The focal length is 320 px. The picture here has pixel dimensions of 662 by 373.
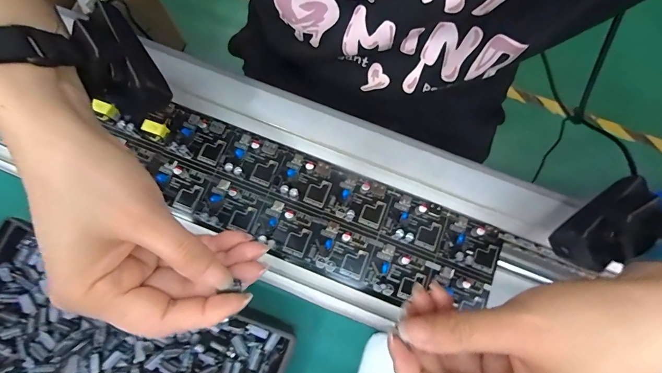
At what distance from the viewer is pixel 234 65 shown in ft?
3.881

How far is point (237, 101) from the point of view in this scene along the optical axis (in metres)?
0.304

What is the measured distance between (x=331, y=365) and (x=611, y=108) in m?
1.339

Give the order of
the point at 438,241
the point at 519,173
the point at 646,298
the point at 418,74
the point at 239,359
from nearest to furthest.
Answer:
the point at 646,298 < the point at 239,359 < the point at 438,241 < the point at 418,74 < the point at 519,173

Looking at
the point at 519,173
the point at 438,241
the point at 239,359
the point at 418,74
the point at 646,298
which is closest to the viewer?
the point at 646,298

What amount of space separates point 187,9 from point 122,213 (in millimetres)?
1229

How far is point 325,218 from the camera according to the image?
0.285 m

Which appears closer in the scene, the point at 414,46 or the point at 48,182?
the point at 48,182

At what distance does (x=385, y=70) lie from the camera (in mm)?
337

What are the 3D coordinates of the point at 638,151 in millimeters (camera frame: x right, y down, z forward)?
(1042, -118, 1099)

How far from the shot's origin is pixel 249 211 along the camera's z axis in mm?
284

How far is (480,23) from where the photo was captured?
0.834 feet

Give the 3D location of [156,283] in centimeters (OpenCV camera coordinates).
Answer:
(-9.6, 5.3, 17.8)

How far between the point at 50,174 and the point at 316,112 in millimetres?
206

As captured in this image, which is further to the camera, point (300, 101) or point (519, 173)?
point (519, 173)

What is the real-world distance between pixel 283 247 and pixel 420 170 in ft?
0.452

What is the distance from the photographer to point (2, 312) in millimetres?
233

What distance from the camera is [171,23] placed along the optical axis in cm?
99.7

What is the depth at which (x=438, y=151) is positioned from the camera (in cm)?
29.3

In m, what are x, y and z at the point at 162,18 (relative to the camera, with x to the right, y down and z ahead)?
(-0.499, -0.499, 0.962)

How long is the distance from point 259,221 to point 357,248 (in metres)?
0.088

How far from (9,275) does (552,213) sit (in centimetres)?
42.7

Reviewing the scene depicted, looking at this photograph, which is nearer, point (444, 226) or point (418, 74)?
point (444, 226)
